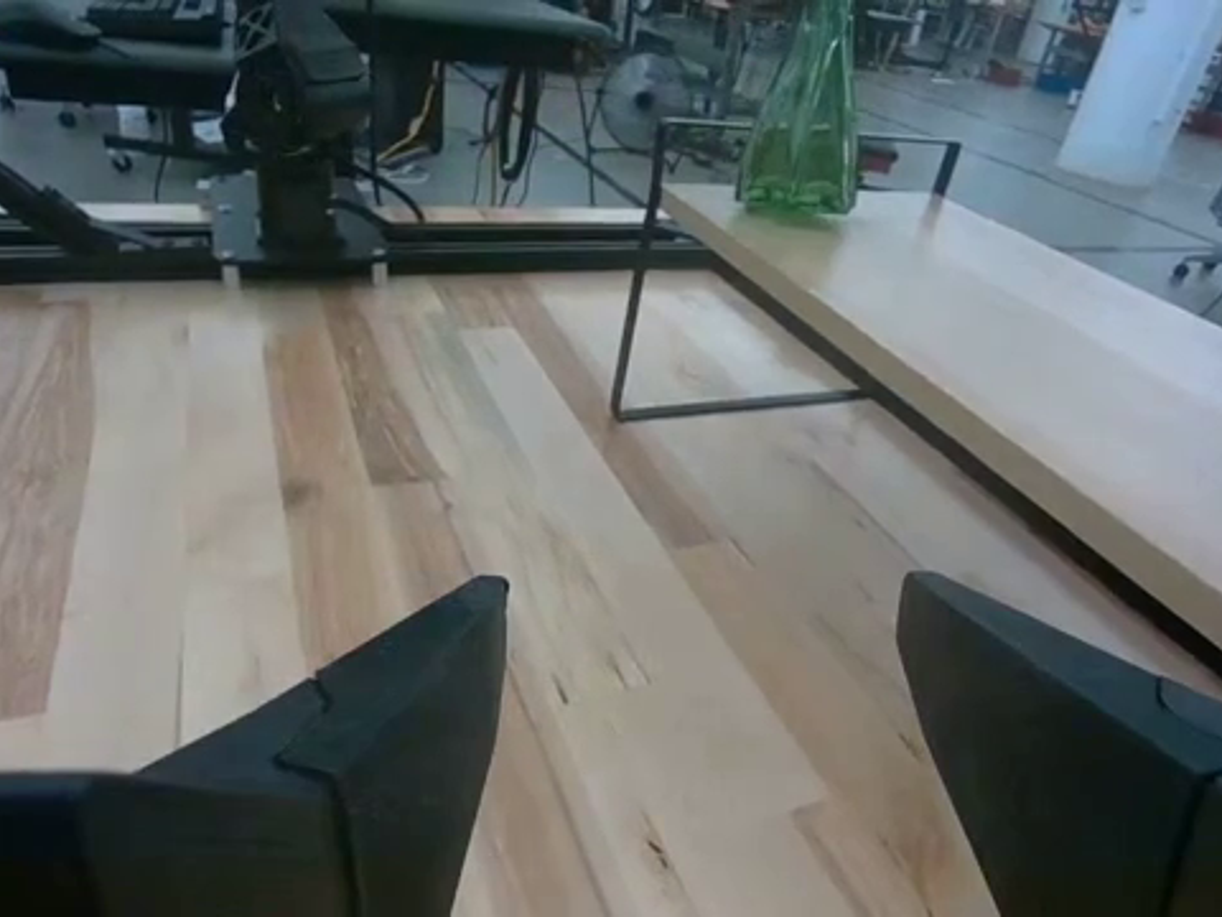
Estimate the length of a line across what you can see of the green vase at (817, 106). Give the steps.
Physical span ≈ 4.4 cm
Edges: (762, 106), (854, 106)
Span in pixels = 854 − 762 = 92 px
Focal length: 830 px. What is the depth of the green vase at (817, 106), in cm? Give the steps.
Depth = focal length × physical span / span in pixels = 830 × 4.4 / 92 = 39.7 cm
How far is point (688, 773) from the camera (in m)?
0.311
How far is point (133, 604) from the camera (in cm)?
34.1
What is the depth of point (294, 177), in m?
0.605
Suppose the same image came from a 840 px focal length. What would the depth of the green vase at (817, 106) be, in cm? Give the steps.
Depth = focal length × physical span / span in pixels = 840 × 4.4 / 92 = 40.2 cm
